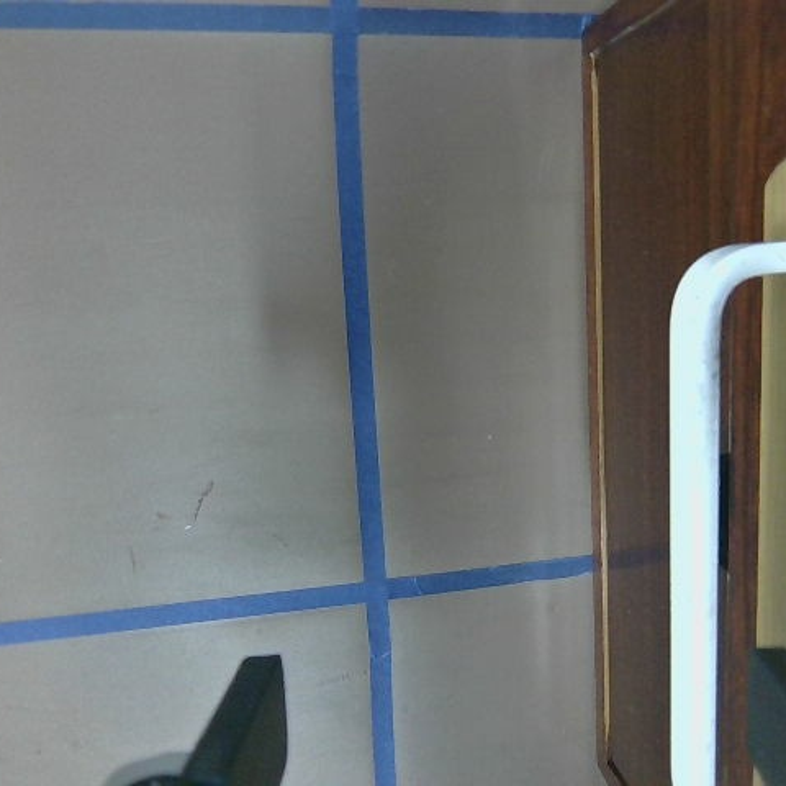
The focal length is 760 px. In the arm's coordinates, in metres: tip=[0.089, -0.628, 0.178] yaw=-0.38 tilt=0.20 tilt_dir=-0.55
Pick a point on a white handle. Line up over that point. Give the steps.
White handle: at (703, 290)
Going straight down, the gripper lands at: (399, 466)
Error right in the picture ≈ 0.054 m
Error up in the picture ≈ 0.079 m
Picture right, in the arm's axes = (cos(yaw), sin(yaw)) = (cos(-0.38), sin(-0.38)) = (0.929, -0.371)
Picture up, in the arm's axes = (-sin(yaw), cos(yaw)) = (0.371, 0.929)
Move = error right × picture right + error up × picture up = 0.054 × (0.929, -0.371) + 0.079 × (0.371, 0.929) = (0.079, 0.053) m
New position = tip + move = (0.089, -0.628) + (0.079, 0.053) = (0.168, -0.575) m
Distance to move = √(0.079² + 0.053²) = 0.095 m
Already lined up (within 0.02 m)? 0.095 ≥ 0.02, so no
